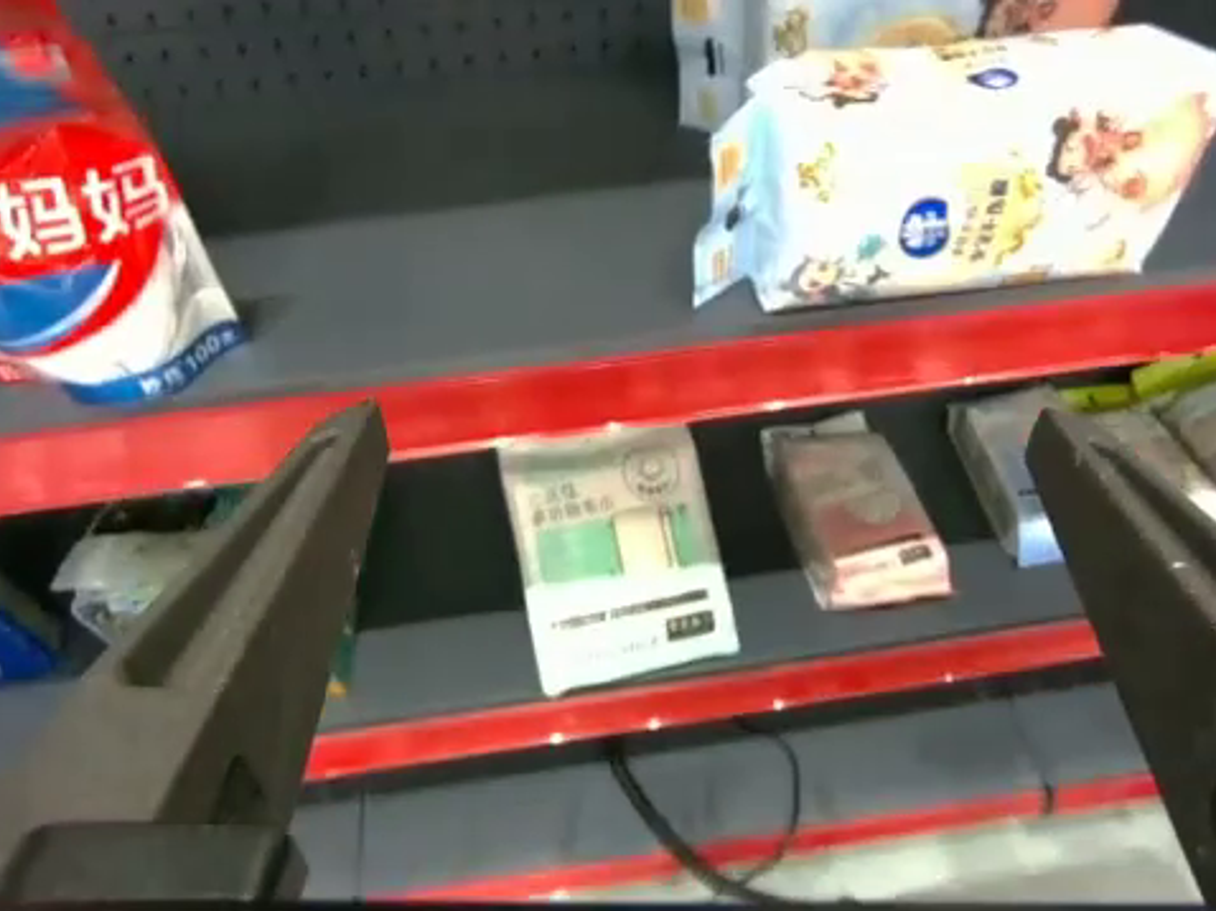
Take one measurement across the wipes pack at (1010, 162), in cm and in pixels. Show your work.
Real size ≈ 23.2 cm
Edge pixels: (714, 187), (1203, 147)
Size in pixels = sqrt((1203 - 714)^2 + (187 - 147)^2) = 491 px
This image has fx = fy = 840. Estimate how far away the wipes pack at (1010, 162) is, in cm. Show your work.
Distance = focal length * real size / size in pixels = 840 * 23.2 / 491 = 39.7 cm
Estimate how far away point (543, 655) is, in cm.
70.7
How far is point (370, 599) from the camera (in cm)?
78.4
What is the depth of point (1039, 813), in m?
1.100
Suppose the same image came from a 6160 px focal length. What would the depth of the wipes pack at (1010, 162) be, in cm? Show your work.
Distance = focal length * real size / size in pixels = 6160 * 23.2 / 491 = 291.1 cm
